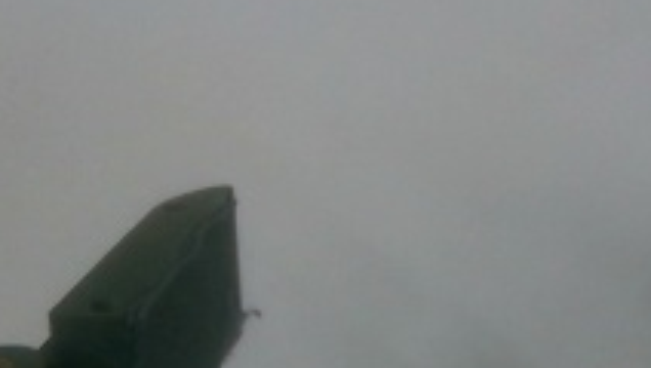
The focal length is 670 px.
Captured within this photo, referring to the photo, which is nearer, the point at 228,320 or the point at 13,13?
the point at 228,320

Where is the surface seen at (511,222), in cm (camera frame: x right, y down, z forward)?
(4.6, 1.0, 16.1)

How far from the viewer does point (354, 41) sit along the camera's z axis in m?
0.215

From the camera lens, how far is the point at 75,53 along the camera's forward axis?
0.757 ft

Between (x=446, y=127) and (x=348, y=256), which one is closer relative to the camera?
(x=348, y=256)

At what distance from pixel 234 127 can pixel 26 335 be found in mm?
76

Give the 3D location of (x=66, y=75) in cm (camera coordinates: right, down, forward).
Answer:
(-8.2, -3.5, 22.3)

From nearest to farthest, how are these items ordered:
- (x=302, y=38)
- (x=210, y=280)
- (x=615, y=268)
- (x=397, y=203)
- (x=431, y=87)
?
(x=210, y=280) → (x=615, y=268) → (x=397, y=203) → (x=431, y=87) → (x=302, y=38)

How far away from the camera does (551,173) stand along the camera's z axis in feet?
0.555

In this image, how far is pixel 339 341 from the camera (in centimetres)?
14.8

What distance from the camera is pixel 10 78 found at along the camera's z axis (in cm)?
22.6

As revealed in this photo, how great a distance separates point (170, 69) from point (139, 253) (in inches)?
5.78

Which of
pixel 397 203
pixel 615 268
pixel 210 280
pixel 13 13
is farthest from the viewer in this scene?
pixel 13 13

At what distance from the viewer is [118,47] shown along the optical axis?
22.9 centimetres

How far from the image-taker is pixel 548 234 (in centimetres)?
15.8

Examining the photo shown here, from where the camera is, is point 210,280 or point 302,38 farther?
point 302,38

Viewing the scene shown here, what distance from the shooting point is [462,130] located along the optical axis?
0.184 m

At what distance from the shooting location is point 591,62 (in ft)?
0.636

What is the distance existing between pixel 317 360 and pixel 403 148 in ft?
0.211

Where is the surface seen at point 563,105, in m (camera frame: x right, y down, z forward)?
(0.068, -0.022, 0.184)

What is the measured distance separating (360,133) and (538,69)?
0.190 feet

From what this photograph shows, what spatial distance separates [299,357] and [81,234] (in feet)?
0.229

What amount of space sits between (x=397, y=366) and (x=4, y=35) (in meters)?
0.185
